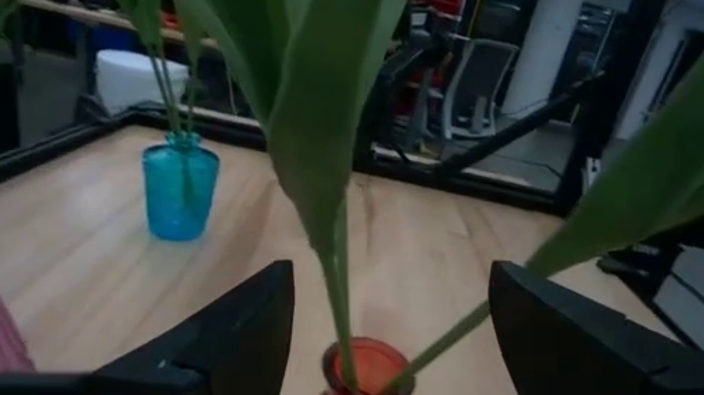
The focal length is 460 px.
The z-distance from the camera to the spot at pixel (648,30) is 0.7 m.
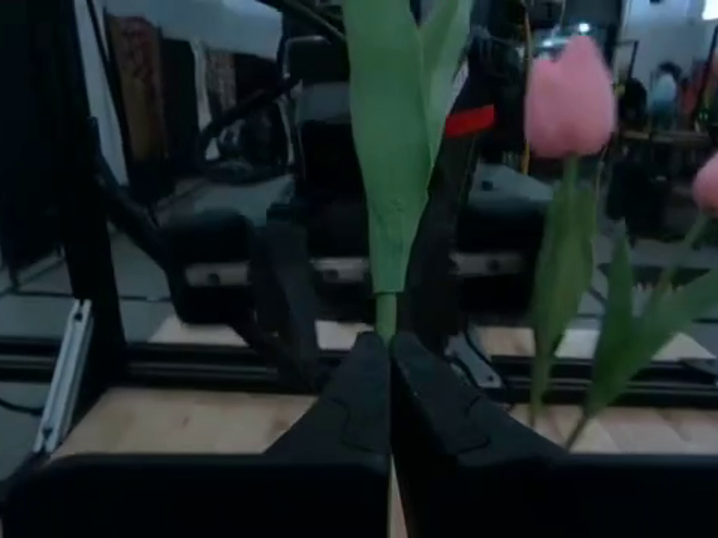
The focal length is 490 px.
The z-distance from the camera to the spot at pixel (483,381) is 0.5 m.
